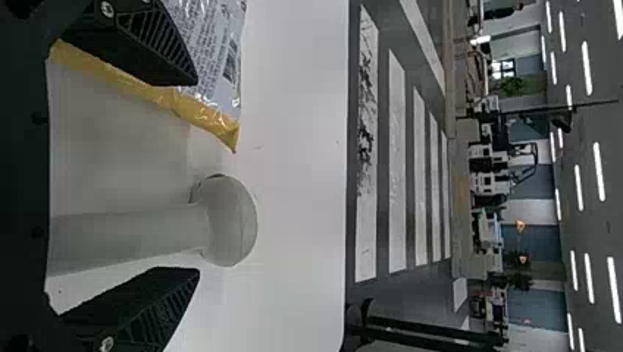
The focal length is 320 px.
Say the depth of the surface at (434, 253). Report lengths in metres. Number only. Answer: 4.53
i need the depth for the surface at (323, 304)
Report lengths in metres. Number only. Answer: 0.44
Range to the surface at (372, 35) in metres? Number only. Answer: 2.86
